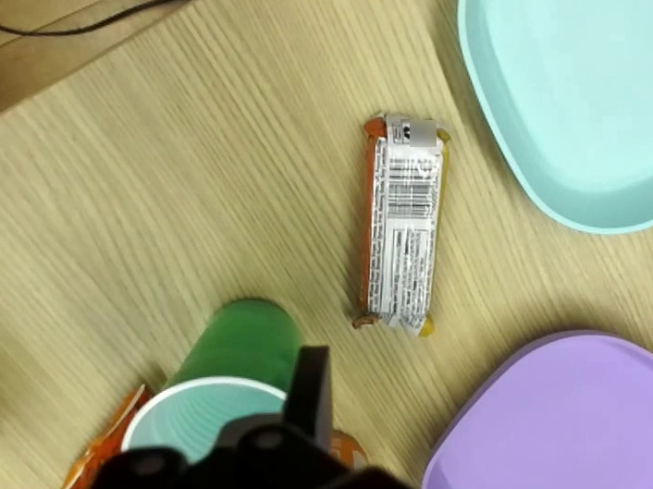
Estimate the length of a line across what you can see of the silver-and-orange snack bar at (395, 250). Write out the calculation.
Physical size ≈ 11.7 cm
Endpoints: (389, 325), (408, 116)
Apparent size = √((408 - 389)² + (325 - 116)²) = 210 px
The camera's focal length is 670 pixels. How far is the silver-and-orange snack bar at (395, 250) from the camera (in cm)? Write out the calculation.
Distance = focal length · physical size / apparent size = 670 · 11.7 / 210 = 37.3 cm
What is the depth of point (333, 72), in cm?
35.3
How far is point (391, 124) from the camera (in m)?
0.352
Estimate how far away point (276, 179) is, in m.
0.373
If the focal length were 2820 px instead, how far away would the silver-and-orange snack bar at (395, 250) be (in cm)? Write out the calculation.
Distance = focal length · physical size / apparent size = 2820 · 11.7 / 210 = 157.1 cm
